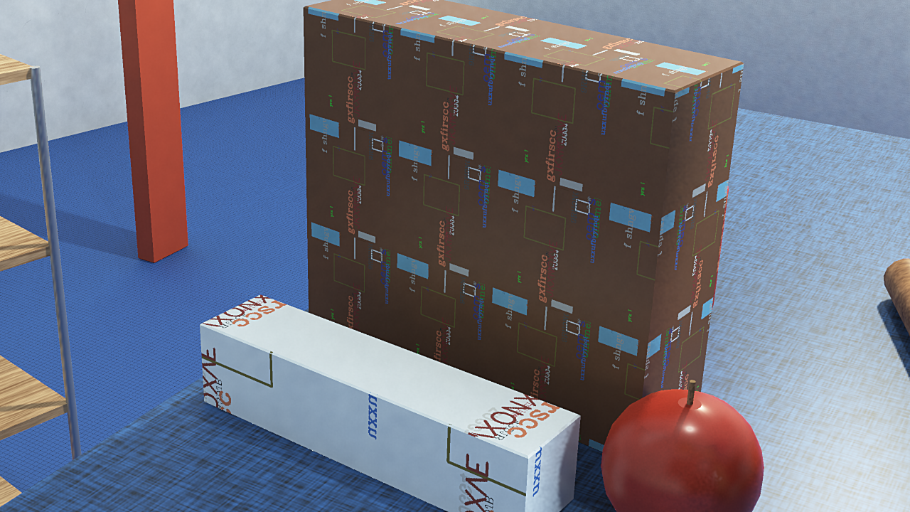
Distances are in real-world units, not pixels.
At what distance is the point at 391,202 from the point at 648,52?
0.146 metres

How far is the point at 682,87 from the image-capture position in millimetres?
496

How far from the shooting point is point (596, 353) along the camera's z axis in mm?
556

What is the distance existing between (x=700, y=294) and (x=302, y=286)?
232.7 cm

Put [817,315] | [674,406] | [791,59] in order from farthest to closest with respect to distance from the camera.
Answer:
[791,59] > [817,315] > [674,406]

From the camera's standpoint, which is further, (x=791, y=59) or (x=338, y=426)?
(x=791, y=59)

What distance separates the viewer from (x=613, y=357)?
55.1 cm

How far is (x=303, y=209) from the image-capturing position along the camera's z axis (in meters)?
3.274

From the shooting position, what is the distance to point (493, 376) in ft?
1.968

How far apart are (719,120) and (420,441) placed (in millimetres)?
187

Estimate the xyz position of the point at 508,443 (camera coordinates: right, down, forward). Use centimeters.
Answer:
(2.1, 7.5, 49.8)

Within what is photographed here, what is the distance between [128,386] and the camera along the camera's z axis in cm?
241.8

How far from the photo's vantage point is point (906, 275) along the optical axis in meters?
0.706

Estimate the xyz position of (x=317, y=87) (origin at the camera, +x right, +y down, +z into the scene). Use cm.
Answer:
(-6.8, -8.3, 61.4)

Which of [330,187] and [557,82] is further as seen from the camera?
[330,187]

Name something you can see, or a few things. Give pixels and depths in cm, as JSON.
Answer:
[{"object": "box", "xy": [517, 197], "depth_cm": 55.7}]

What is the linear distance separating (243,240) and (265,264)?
0.161 metres

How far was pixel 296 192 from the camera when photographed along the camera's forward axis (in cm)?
338.4
